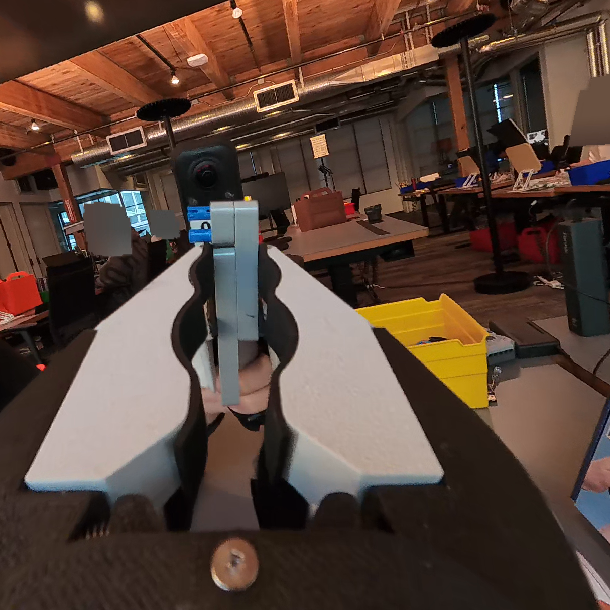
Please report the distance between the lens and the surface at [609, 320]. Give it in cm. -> 71.2
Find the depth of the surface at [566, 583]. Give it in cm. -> 6.0
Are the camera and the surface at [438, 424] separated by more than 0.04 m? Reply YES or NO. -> YES
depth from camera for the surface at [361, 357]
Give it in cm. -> 9.0
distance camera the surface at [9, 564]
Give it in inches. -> 2.0
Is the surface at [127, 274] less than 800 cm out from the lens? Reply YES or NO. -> YES
